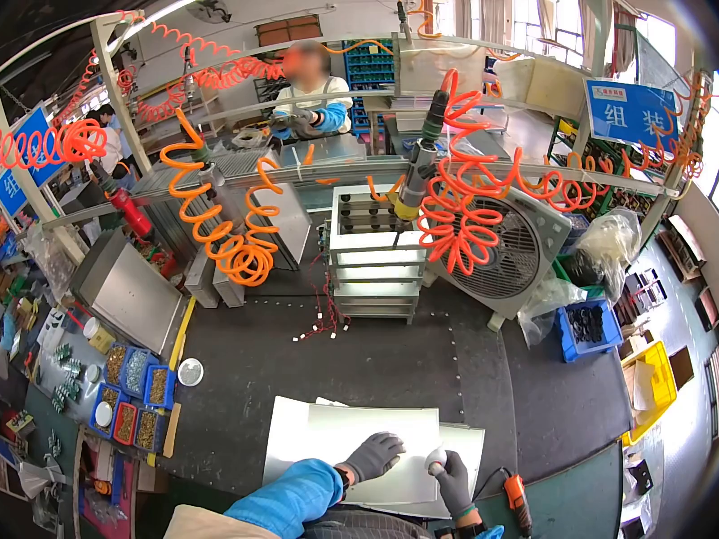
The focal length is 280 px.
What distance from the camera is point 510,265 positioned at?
708mm

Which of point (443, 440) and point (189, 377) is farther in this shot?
point (189, 377)

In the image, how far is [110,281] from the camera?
1.975ft

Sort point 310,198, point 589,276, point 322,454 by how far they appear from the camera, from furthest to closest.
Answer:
point 310,198, point 589,276, point 322,454

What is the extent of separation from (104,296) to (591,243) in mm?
1586

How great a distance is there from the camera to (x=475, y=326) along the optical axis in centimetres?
84.4

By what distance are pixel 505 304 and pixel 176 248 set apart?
1.253 meters

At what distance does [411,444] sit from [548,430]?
456mm

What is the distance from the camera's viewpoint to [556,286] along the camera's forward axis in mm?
737

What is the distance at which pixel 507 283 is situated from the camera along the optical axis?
735 mm

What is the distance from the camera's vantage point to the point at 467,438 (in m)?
0.572

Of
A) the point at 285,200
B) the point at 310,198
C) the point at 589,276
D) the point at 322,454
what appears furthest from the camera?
the point at 310,198

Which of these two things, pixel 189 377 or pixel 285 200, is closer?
pixel 189 377

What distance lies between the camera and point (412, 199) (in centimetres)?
42.6

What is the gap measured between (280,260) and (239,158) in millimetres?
410

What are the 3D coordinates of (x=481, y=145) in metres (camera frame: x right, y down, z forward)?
(0.829, -0.827, 1.590)

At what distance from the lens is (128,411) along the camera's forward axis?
23.11 inches

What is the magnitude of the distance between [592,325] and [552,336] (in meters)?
0.222

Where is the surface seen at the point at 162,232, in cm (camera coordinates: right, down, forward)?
(-81.8, -15.4, 92.9)

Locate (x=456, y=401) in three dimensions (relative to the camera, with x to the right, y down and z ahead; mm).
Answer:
(281, 374, 689)

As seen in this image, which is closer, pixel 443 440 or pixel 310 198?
pixel 443 440

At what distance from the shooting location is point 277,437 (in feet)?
1.730

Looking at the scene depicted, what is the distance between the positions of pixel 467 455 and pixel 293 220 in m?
0.965
